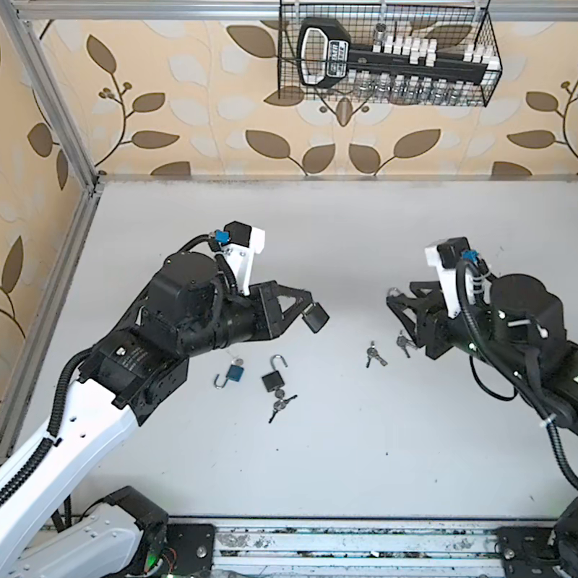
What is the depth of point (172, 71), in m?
1.059
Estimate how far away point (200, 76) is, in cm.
106.0
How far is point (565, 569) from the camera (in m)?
0.718
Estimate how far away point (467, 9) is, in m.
0.921
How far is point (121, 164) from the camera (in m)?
1.243
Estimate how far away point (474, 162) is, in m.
1.239
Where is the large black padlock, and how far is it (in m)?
(272, 381), 0.916 m
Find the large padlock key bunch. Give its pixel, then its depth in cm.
(280, 402), 89.2 cm
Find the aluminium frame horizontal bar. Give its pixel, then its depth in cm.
(27, 8), 92.9 cm
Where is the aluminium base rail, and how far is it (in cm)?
(220, 575), 73.6 cm
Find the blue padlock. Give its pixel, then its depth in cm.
(235, 373), 92.9 cm
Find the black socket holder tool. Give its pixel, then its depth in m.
(326, 55), 0.857 m
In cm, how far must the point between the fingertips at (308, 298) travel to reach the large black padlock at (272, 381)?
27.8
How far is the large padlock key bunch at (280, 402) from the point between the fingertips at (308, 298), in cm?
27.6
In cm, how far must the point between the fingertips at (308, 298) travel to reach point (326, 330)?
4.9
